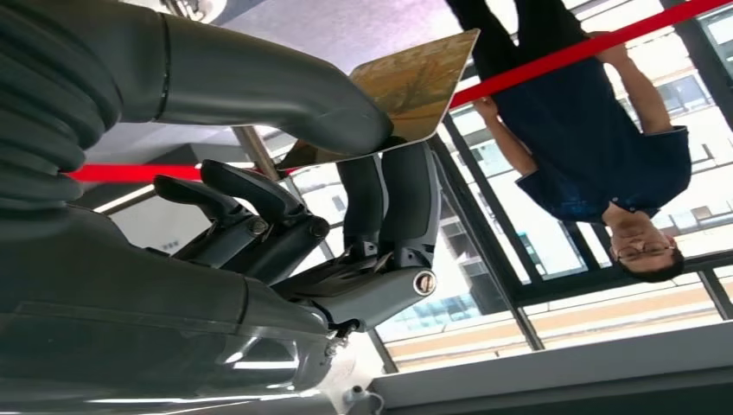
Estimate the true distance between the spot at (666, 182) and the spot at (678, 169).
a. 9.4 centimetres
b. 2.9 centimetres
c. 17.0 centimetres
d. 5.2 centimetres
d. 5.2 centimetres
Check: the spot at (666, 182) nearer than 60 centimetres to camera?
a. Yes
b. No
b. No
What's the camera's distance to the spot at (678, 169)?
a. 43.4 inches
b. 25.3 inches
a. 43.4 inches
